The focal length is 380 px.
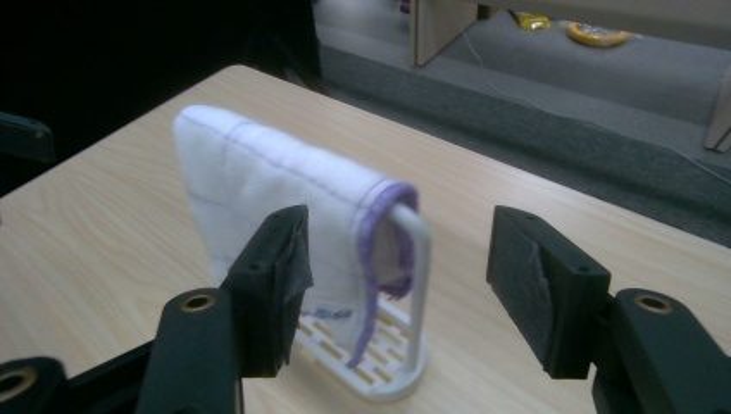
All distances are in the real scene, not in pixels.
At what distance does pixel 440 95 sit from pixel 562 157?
1.819 feet

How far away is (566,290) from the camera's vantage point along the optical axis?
0.069 meters

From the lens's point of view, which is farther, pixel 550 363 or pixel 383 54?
pixel 383 54

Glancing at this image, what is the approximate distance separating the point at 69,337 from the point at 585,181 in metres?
1.330

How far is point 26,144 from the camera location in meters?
0.225

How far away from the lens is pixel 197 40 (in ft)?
4.186

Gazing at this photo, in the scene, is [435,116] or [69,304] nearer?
[69,304]

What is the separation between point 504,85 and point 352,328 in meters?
1.613

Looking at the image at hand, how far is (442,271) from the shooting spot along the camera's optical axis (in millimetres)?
347

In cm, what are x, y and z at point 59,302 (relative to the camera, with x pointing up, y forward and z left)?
(-9.3, 36.2, 29.8)

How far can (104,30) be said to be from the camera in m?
1.031

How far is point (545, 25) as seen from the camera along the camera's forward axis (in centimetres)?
187.6

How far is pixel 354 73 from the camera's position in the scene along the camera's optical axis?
1.757 metres

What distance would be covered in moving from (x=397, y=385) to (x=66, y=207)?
442mm

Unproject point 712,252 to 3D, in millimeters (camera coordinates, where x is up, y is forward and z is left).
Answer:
(-41, 336, -314)

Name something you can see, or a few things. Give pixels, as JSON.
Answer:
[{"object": "cloth", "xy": [259, 188]}]

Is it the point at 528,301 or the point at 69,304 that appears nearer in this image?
the point at 528,301

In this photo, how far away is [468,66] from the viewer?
170.9 centimetres
